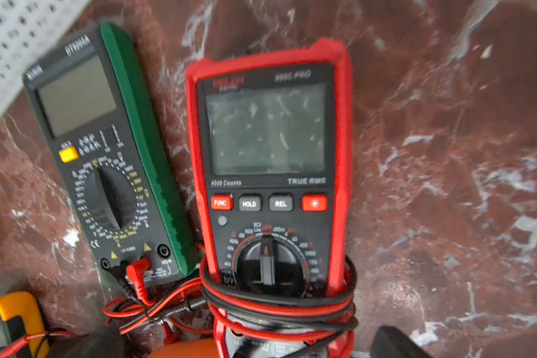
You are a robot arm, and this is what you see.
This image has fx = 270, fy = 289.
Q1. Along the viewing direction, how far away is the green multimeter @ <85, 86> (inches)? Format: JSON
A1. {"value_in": 7.0}

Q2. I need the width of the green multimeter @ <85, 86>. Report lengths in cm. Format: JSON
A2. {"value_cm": 8.1}

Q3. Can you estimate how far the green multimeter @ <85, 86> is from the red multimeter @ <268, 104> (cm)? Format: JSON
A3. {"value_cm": 13.1}

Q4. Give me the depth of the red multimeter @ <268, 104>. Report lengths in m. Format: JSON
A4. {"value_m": 0.127}

